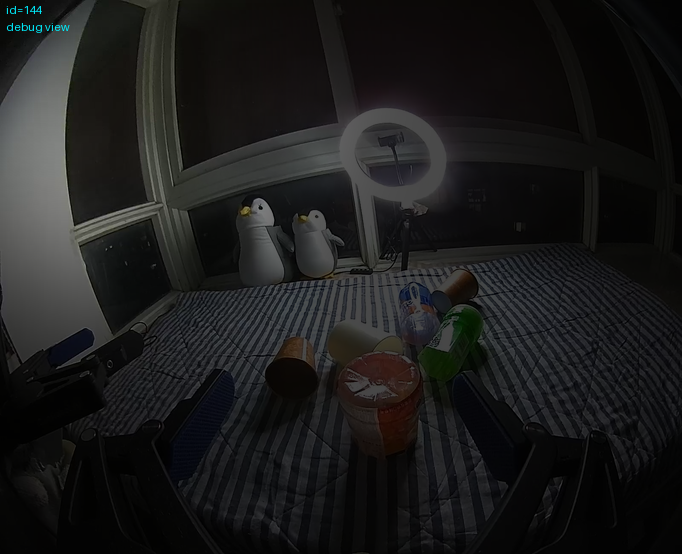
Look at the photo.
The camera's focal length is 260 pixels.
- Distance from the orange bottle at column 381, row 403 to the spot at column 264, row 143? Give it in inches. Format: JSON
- {"value_in": 31}
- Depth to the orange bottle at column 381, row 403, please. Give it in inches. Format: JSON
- {"value_in": 8}
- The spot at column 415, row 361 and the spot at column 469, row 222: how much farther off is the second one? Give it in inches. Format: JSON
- {"value_in": 15}
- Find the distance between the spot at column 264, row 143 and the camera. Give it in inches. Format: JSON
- {"value_in": 27}
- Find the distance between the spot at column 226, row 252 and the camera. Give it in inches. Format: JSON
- {"value_in": 37}
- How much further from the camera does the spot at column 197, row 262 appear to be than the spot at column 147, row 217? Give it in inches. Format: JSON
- {"value_in": 8}
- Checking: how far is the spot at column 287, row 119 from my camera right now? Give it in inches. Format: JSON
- {"value_in": 26}
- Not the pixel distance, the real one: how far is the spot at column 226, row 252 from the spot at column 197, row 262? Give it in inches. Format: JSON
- {"value_in": 6}
